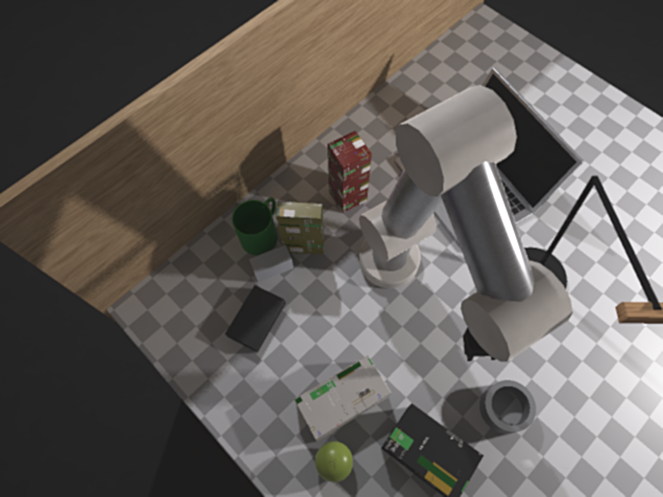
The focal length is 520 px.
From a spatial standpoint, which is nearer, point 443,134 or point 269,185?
point 443,134

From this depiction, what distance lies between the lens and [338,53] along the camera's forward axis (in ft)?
3.796

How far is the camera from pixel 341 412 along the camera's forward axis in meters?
1.009

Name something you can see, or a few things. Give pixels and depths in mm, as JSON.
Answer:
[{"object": "block", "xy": [271, 263], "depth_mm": 1145}, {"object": "box", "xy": [255, 318], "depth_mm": 1122}]

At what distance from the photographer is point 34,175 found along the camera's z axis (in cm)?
78.9

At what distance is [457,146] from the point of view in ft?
2.056

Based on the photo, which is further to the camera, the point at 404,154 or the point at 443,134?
the point at 404,154

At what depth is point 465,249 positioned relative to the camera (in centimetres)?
71.3

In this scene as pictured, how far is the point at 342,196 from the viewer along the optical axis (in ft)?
3.887

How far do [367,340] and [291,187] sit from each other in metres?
0.425

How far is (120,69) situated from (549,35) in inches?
83.22

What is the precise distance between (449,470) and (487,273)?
45.5 cm

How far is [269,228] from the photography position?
113.3 cm

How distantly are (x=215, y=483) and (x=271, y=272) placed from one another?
97.9 centimetres

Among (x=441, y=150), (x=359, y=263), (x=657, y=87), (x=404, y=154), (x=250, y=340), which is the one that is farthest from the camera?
(x=657, y=87)

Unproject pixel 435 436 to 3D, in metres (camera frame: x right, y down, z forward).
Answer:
(0.199, 0.359, 0.985)

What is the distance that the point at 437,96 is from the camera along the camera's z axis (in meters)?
1.398

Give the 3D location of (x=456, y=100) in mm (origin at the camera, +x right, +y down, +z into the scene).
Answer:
(158, -187, 654)
